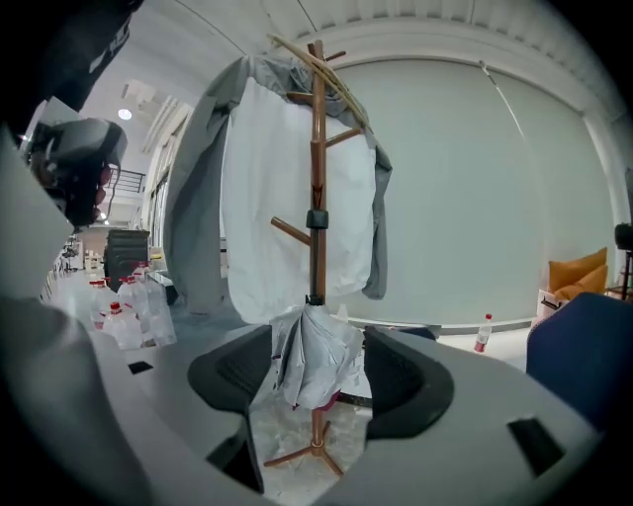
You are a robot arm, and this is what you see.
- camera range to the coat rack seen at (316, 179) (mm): 253
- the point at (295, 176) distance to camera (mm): 307
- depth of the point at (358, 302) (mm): 835
